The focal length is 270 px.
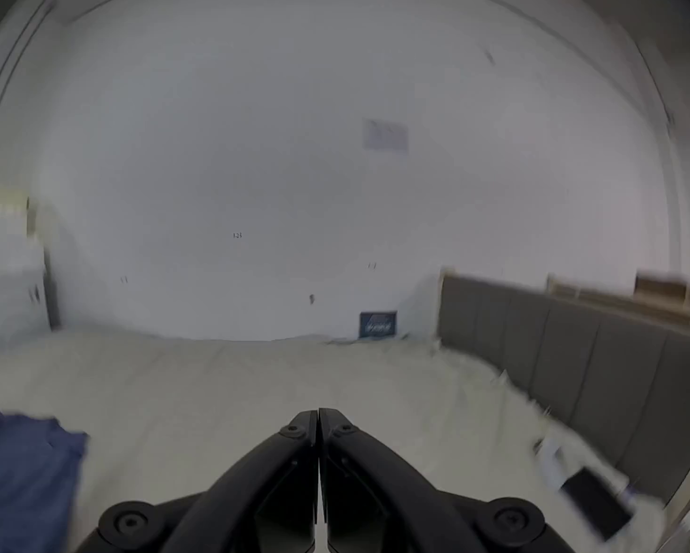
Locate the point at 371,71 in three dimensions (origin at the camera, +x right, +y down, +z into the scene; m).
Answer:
(0.159, -1.070, 1.140)

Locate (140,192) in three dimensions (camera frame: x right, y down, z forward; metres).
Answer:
(-0.986, -0.431, 1.019)

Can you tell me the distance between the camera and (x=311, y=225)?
1.172 meters

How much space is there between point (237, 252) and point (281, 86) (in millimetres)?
846

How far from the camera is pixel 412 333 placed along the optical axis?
3.520 ft

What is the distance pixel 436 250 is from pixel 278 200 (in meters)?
0.779

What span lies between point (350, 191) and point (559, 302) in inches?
37.15

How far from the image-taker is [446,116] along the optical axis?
4.006 ft

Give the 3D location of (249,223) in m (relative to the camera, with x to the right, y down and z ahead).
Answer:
(-0.419, -0.241, 1.128)

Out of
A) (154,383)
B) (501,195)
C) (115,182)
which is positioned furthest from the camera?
(501,195)

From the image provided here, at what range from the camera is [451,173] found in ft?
4.105

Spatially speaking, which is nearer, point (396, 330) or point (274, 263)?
point (274, 263)

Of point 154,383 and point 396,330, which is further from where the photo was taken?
point 396,330

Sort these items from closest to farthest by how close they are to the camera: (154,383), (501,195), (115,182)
(154,383) < (115,182) < (501,195)

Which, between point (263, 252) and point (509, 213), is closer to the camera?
point (263, 252)

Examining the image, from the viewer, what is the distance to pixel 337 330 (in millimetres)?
1236

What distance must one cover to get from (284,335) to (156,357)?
580 millimetres

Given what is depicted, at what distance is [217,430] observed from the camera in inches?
18.42

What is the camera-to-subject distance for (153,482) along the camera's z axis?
0.289 m

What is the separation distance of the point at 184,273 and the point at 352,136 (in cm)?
101.5

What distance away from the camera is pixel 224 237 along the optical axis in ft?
3.658

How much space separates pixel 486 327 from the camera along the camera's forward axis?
76.8cm

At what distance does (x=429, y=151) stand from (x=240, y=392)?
131.1cm
